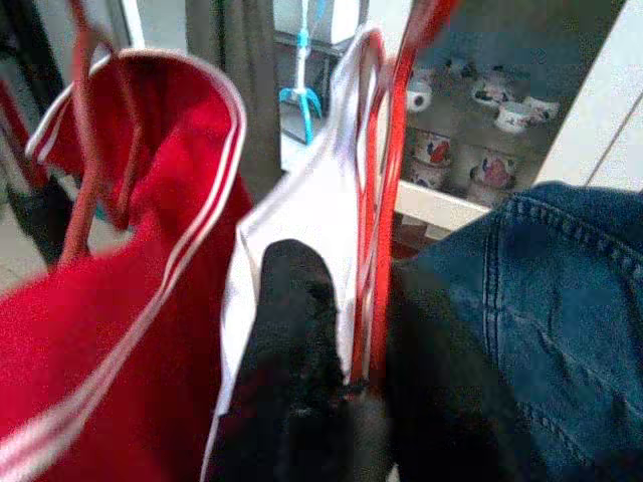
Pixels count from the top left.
Query: Is point 486,119 further away from the camera than point 236,62?
Result: No
Query: depth from camera for point 554,161
Result: About 61.3 cm
Query: Order point 167,195 and point 313,290 by distance to the camera: which is closest?
Result: Point 313,290
Query: If I'm looking through this camera, how far away is point 604,133?
Result: About 55.3 cm
Query: Please tell me the depth of point 526,305 as seen from the camera.
Result: About 21.4 cm
Query: Q: distance between point 554,161 and point 604,133?
Result: About 7.5 cm
Query: How far do you reckon point 167,195 is from point 236,62?
Result: About 93.5 cm
